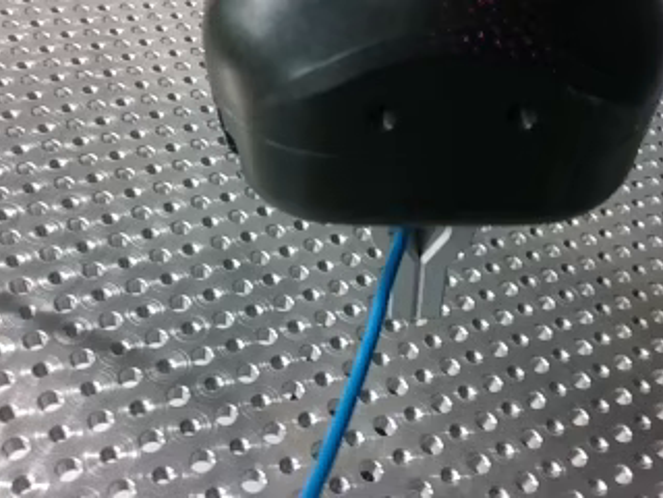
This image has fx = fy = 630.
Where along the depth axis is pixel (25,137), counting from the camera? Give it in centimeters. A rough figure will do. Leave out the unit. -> 33
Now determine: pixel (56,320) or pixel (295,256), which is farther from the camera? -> pixel (295,256)
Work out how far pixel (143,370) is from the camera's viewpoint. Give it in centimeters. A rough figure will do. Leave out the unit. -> 25
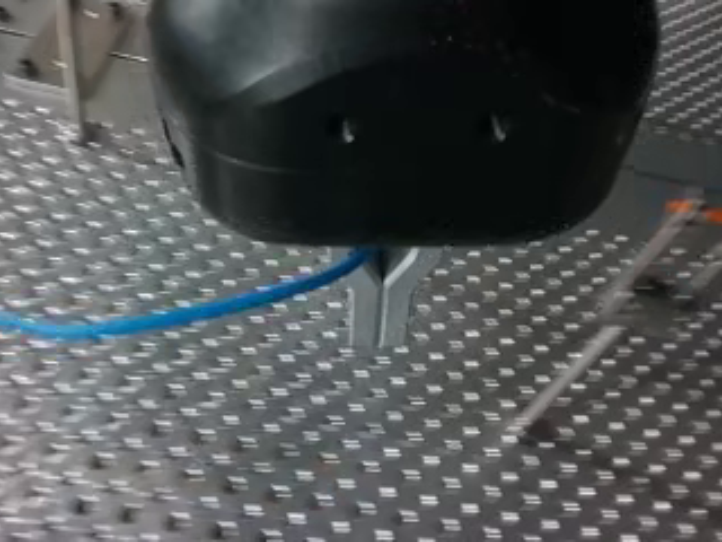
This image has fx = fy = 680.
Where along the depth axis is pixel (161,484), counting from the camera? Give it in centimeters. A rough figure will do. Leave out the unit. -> 30
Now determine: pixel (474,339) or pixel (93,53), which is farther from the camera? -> pixel (93,53)
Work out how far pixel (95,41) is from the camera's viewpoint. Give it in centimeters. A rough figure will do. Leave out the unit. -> 47
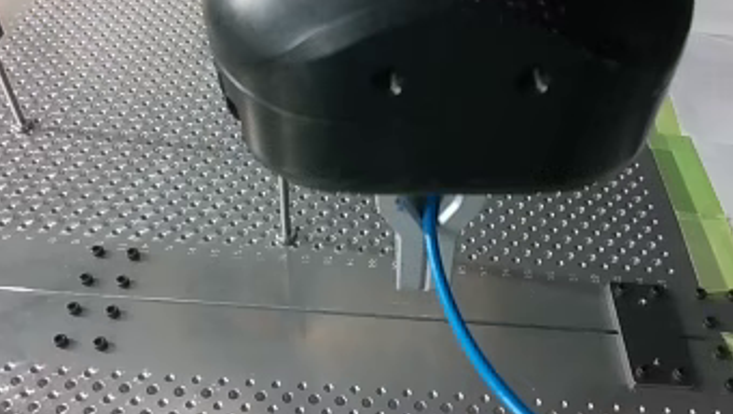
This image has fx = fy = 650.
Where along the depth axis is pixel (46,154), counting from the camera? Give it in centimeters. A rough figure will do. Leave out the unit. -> 65
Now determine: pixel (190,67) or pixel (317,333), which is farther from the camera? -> pixel (190,67)
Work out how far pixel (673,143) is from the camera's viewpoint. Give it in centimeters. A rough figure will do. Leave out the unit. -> 72
